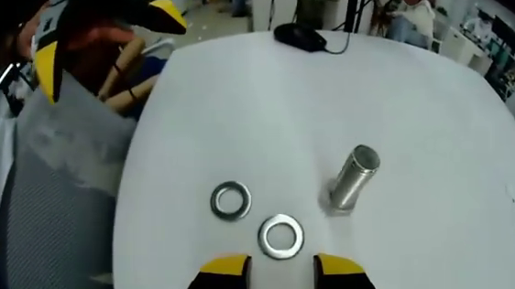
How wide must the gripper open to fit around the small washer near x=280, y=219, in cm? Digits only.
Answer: 3.4
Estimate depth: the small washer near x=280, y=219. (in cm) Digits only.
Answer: 15.2
